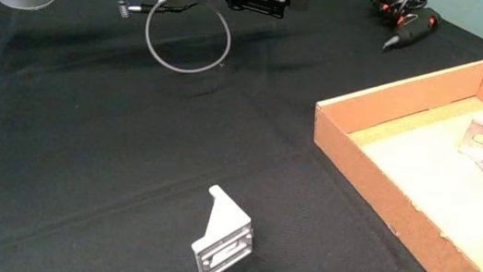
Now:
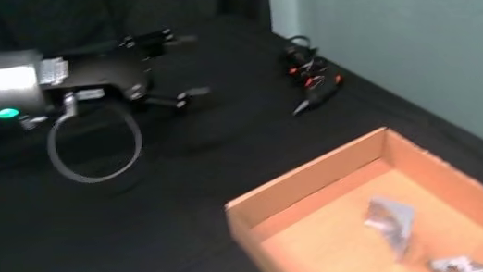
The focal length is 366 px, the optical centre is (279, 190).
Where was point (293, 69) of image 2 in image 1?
[386, 6]
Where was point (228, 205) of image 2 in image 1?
[320, 104]
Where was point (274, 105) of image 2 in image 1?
[360, 39]
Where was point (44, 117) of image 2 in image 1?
[140, 7]
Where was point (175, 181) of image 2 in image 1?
[256, 91]
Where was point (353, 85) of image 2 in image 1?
[446, 32]
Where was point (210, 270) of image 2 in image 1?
[290, 169]
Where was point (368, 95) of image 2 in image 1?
[463, 41]
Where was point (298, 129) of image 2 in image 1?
[385, 62]
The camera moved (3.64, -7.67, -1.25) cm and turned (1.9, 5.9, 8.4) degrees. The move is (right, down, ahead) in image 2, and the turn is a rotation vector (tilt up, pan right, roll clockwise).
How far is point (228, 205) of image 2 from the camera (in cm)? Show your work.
In image 1: (320, 104)
Lens distortion: small
Corrected for the turn = (320, 104) rotated by (-1.9, -5.9, -8.4) degrees = (270, 115)
Shift in y = 115 - 205 = -90 px
Pixels from centre = 115 - 190 = -75 px
Depth = (focal length * move down - pixels from centre * move ahead) / shift = (366 * (-7.67) - (-75) * (-1.25)) / (-90) = (-2807.22 - 93.75) / (-90) = -2900.97 / (-90) = 32.2 cm
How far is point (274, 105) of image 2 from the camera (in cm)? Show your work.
In image 1: (360, 39)
Lens distortion: small
Corrected for the turn = (360, 39) rotated by (-1.9, -5.9, -8.4) degrees = (299, 48)
Shift in y = 48 - 105 = -57 px
Pixels from centre = 48 - 190 = -142 px
Depth = (focal length * move down - pixels from centre * move ahead) / shift = (366 * (-7.67) - (-142) * (-1.25)) / (-57) = (-2807.22 - 177.5) / (-57) = -2984.72 / (-57) = 52.4 cm
